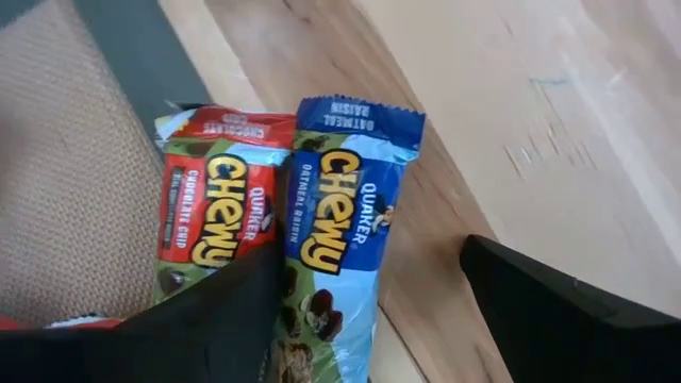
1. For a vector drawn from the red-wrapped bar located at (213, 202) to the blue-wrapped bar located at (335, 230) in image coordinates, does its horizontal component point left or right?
Right
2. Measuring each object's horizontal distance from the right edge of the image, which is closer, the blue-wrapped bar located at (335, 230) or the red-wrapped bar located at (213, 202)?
The blue-wrapped bar
